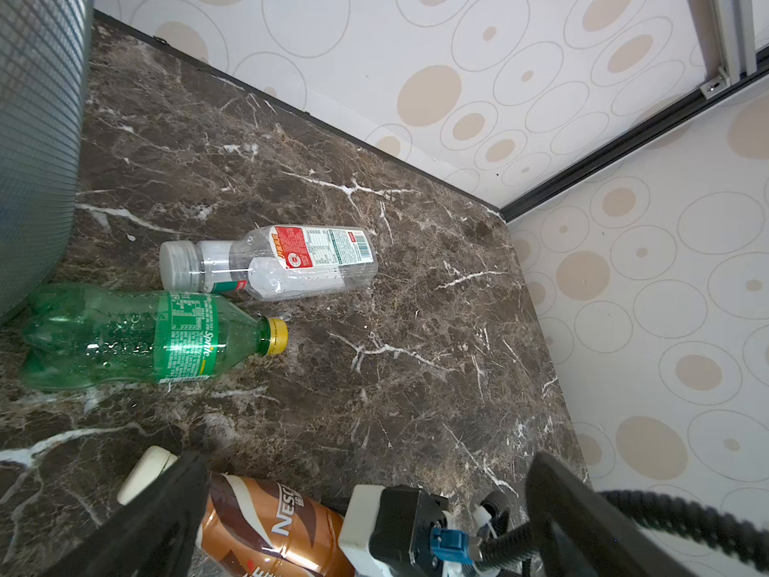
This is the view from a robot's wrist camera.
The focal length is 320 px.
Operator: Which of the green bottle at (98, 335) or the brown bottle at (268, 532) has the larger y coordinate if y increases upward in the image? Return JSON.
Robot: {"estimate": "the green bottle"}
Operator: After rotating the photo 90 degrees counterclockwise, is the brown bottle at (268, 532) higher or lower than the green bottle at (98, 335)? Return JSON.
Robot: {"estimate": "higher"}
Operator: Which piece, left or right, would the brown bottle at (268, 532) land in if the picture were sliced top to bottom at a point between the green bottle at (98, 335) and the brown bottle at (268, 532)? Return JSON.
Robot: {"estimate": "right"}
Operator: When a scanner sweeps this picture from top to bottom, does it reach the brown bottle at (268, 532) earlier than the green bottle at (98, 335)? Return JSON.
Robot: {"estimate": "no"}
